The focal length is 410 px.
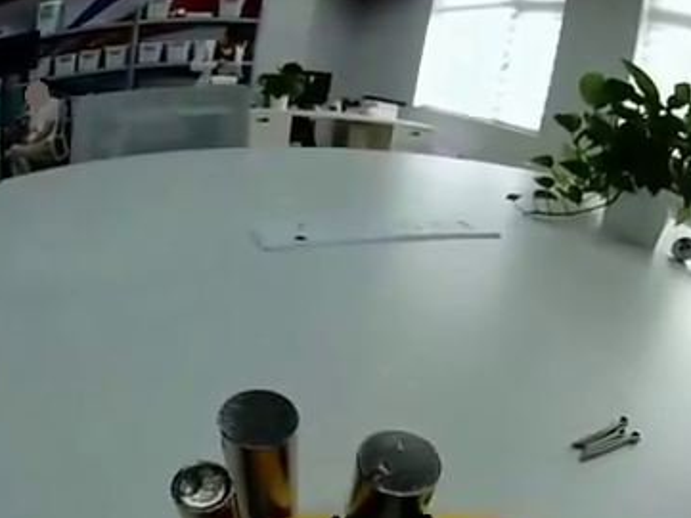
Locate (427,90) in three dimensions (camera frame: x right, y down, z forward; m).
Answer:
(0.810, -1.788, 3.911)

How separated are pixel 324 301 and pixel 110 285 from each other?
6.38 inches

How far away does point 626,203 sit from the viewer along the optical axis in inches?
24.88

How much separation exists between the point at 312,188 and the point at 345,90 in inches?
206.00

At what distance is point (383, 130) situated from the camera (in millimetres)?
3234

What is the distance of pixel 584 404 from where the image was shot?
0.650 ft

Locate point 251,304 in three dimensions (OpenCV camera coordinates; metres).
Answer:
(-0.062, 0.029, 0.260)

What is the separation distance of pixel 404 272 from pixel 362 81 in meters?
5.19

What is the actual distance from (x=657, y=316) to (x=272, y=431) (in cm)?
43.7

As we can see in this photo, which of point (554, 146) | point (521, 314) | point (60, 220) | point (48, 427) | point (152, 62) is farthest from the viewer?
point (152, 62)

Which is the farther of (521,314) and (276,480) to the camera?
(521,314)

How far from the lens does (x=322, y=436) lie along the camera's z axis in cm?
16.3

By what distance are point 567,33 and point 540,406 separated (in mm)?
3158

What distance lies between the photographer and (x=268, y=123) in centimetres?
263.3

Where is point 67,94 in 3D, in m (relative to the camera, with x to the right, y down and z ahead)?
(-3.302, -2.160, 3.729)

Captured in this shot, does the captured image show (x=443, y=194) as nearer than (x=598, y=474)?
No

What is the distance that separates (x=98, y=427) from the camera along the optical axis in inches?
5.79

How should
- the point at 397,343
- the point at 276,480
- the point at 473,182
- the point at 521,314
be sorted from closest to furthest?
the point at 276,480
the point at 397,343
the point at 521,314
the point at 473,182

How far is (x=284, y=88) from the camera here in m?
3.04

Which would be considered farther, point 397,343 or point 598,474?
point 397,343

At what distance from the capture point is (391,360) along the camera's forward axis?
0.22 m

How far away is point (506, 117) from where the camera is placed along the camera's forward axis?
10.066 ft

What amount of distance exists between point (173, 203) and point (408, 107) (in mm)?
4048
